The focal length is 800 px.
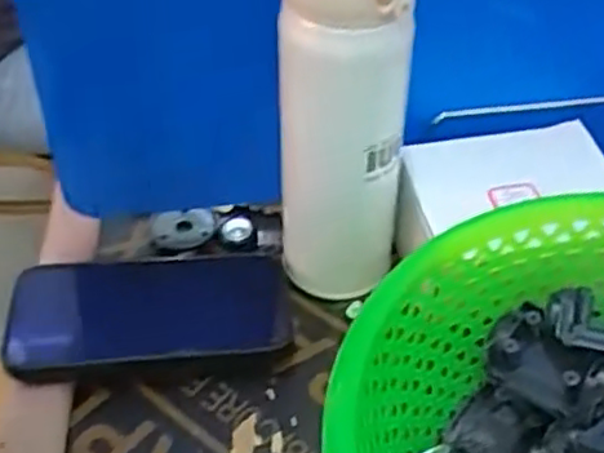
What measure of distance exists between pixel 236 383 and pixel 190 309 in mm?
54

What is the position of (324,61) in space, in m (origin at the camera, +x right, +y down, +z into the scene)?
(0.010, -0.077, 0.367)

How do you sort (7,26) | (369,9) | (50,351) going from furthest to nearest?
(7,26), (50,351), (369,9)

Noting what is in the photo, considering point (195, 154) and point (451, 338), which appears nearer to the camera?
point (451, 338)

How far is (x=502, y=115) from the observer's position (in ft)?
1.544

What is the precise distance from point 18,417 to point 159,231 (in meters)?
0.142

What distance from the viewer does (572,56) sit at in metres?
0.528

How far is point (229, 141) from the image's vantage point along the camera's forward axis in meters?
0.461

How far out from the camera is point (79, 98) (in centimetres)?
43.4

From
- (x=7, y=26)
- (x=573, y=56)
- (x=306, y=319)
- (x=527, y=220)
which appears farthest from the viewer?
(x=7, y=26)

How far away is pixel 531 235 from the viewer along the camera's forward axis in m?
0.381

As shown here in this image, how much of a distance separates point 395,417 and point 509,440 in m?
0.069

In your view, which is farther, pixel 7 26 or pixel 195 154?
pixel 7 26

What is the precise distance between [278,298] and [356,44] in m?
0.170

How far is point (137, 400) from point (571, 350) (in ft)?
0.715

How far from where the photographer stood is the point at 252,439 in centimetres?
40.2

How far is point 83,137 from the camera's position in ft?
1.527

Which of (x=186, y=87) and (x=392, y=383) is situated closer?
(x=392, y=383)

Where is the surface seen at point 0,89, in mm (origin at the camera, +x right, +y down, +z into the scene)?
(-359, -163, 956)

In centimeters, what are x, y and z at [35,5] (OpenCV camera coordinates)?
(-12.0, -9.9, 35.8)

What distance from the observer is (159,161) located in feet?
1.571

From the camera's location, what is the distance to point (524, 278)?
0.390 metres

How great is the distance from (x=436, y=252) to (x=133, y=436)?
17.7 centimetres
